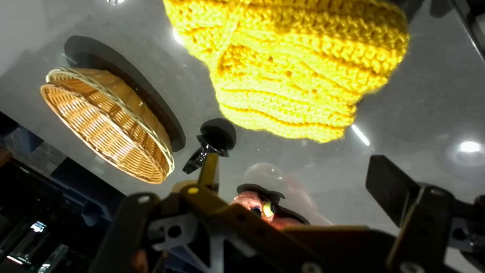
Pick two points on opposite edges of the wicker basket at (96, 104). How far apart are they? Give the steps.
True size ≈ 21.1 cm
Edges: (57, 68), (169, 173)
Apparent size = √((169 − 57)² + (173 − 68)²) = 154 px
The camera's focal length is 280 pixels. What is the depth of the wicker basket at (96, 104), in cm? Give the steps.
Distance = focal length × true size ÷ apparent size = 280 × 21.1 ÷ 154 = 38.4 cm
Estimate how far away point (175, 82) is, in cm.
37.1
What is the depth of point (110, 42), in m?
0.362
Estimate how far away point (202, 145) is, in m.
0.441
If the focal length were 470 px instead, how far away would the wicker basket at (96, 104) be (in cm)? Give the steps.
Distance = focal length × true size ÷ apparent size = 470 × 21.1 ÷ 154 = 64.4 cm
